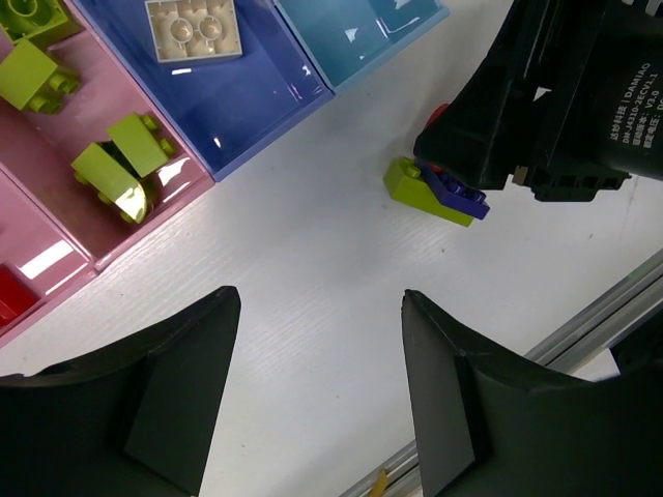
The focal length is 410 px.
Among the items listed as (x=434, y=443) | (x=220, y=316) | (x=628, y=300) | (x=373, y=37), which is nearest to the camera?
(x=434, y=443)

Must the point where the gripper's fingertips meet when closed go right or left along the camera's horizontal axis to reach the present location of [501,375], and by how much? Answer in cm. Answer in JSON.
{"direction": "right", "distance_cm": 3.6}

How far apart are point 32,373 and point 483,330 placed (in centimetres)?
34.8

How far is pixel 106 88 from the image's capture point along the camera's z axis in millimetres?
244

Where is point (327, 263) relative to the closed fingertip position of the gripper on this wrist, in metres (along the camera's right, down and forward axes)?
(0.003, -0.008, 0.157)

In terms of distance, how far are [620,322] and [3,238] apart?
0.502 metres

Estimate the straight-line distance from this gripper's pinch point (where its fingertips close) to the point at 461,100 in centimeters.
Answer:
14.5

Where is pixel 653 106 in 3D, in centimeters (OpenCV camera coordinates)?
(11.9, -5.4, 14.9)

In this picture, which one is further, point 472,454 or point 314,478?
point 314,478

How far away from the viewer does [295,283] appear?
0.304 m

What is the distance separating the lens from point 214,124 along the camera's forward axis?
0.857 feet

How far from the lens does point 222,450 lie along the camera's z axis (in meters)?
0.327

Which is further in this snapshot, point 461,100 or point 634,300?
point 634,300

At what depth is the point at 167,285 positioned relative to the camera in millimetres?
284

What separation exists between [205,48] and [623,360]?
44.3 centimetres

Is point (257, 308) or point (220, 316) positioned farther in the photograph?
point (257, 308)

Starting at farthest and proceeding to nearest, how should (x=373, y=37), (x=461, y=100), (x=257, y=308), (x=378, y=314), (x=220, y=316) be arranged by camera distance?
(x=378, y=314)
(x=257, y=308)
(x=373, y=37)
(x=461, y=100)
(x=220, y=316)

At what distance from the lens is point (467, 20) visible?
0.927 feet

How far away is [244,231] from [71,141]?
4.68 inches

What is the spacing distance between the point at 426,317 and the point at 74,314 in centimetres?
26.2

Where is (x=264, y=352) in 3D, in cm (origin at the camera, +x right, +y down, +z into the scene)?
(-5.1, 7.7, 31.3)

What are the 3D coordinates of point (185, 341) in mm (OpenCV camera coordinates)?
(-36, 22, 100)

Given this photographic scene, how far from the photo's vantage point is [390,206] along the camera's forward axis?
305 millimetres

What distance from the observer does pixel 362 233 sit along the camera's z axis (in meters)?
0.306

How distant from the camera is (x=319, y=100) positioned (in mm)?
204

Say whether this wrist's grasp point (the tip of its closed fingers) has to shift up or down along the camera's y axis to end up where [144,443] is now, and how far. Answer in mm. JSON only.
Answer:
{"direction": "down", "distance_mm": 21}

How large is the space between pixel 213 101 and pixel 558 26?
0.631ft
